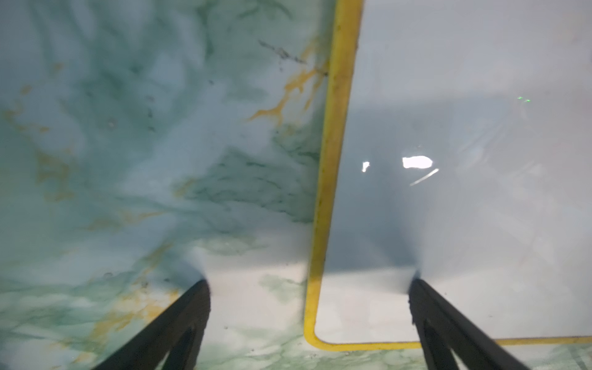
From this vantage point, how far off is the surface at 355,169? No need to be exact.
Somewhere near 7 cm.
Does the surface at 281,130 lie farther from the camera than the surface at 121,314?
no
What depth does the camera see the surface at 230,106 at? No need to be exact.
Roughly 6 cm from the viewpoint.
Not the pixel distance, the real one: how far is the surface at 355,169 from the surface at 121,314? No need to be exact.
It's about 13 cm.
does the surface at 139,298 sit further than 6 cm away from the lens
yes
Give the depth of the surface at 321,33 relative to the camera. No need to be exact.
Looks like 5 cm.
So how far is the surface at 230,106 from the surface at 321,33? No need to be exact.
Close to 3 cm.
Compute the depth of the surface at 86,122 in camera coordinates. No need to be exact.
It's about 6 cm away.
